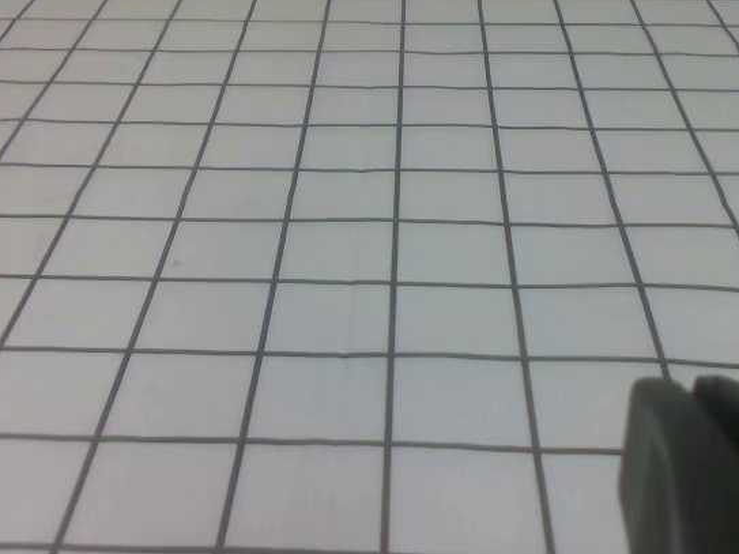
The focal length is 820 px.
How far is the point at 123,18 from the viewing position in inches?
20.71

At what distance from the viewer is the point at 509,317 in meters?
0.322

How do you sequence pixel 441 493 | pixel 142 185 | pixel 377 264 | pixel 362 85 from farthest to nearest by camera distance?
pixel 362 85 → pixel 142 185 → pixel 377 264 → pixel 441 493

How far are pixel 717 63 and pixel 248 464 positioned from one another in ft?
1.174

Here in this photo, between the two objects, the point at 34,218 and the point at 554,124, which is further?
the point at 554,124

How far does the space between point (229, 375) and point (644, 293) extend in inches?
6.56

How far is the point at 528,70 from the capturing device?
0.468 metres

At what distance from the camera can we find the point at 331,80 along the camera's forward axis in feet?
1.517

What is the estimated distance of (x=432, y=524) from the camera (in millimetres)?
256

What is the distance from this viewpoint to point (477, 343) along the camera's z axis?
31.1 cm

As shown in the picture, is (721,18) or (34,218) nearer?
(34,218)

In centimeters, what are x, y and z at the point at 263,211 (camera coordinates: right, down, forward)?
(-4.8, -3.0, 37.4)

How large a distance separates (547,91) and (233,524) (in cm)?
29.7

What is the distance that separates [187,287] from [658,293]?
190 millimetres

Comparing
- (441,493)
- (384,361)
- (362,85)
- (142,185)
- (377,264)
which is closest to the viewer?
(441,493)

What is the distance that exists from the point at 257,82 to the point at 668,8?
26.4cm

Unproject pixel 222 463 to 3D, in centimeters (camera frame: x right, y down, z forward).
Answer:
(-4.9, 6.2, 27.2)

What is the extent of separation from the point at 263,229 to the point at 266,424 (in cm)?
10.9

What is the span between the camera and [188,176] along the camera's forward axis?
395mm

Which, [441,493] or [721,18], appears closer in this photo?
[441,493]

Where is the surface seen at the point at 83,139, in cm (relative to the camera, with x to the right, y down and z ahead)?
(-14.5, -7.0, 42.0)

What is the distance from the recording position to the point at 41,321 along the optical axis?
323 mm

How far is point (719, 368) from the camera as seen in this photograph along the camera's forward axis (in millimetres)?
302
